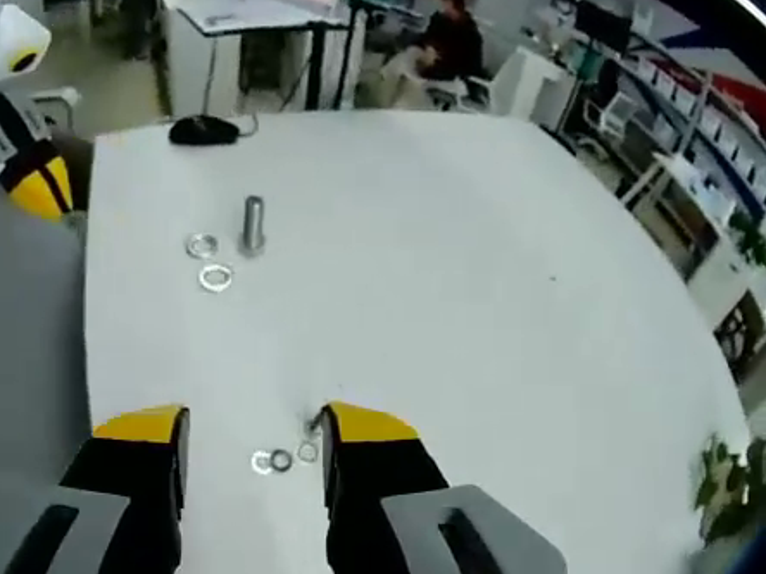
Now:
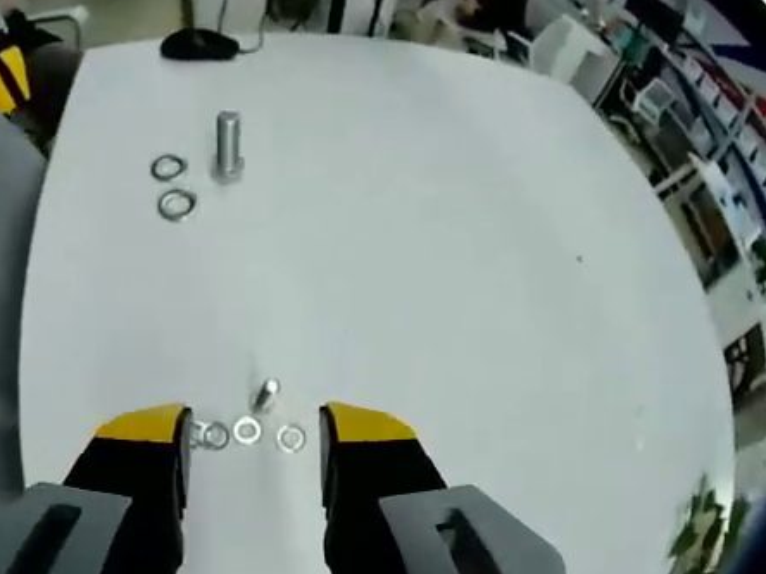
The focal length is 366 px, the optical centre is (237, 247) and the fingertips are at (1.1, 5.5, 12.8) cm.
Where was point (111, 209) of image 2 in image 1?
[155, 285]
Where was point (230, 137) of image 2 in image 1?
[256, 218]
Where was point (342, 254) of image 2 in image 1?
[356, 306]
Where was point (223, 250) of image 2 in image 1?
[259, 313]
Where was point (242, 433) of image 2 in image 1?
[276, 463]
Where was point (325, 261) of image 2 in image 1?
[342, 313]
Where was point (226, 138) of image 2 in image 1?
[253, 219]
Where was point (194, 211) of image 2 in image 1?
[229, 283]
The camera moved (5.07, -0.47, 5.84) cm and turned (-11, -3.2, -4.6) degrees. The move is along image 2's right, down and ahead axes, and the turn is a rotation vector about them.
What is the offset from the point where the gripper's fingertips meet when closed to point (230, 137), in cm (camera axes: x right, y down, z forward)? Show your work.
In image 1: (256, 218)
Lens distortion: small
Corrected for the turn = (256, 218) rotated by (11, 3.2, 4.6) degrees = (283, 148)
Shift in x = 283 - 230 = 53 px
Pixels from centre = 283 - 237 = 46 px
Depth = (focal length × move right - pixels from centre × move ahead) / shift = (366 × 5.07 - 46 × 5.84) / 53 = (1855.62 - 268.64) / 53 = 1586.98 / 53 = 29.9 cm
Right of the camera ≈ -0.6 cm
Down from the camera ≈ -9.4 cm
From the fingertips = (right, down, depth) - fingertips = (-0.6, -9.4, 29.9) - (1.1, 5.5, 12.8) = (-1.7, -14.9, 17.1) cm
Is that point where the fingertips would close? no
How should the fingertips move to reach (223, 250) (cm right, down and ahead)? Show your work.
In image 1: (259, 313)
Lens distortion: small
Corrected for the turn = (259, 313) rotated by (11, 3.2, 4.6) degrees = (277, 245)
Shift in x = 277 - 223 = 54 px
Pixels from centre = 277 - 237 = 40 px
Depth = (focal length × move right - pixels from centre × move ahead) / shift = (366 × 5.07 - 40 × 5.84) / 54 = (1855.62 - 233.6) / 54 = 1622.02 / 54 = 30.0 cm
Right of the camera = (x - centre x) × depth / focal length = (223 - 237) × 30.0 / 366 = -1.1 cm
Down from the camera = (y - centre y) × depth / focal length = (250 - 247) × 30.0 / 366 = 0.2 cm
From the fingertips = (right, down, depth) - fingertips = (-1.1, 0.2, 30.0) - (1.1, 5.5, 12.8) = (-2.2, -5.3, 17.2) cm
Is that point where the fingertips would close? no
